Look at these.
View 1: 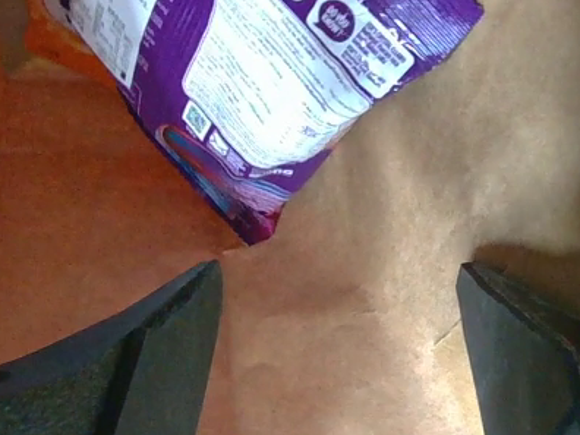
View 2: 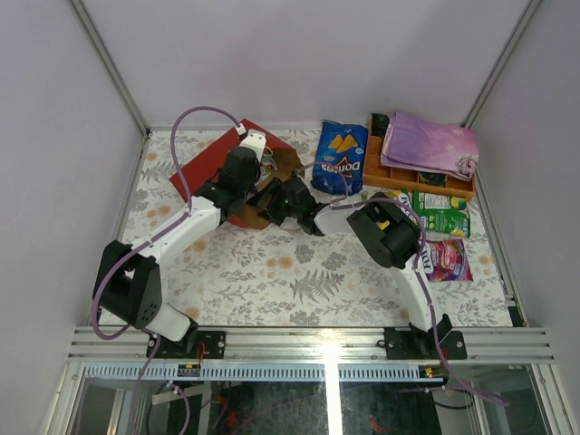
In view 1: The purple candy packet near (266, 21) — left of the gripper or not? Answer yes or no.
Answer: Yes
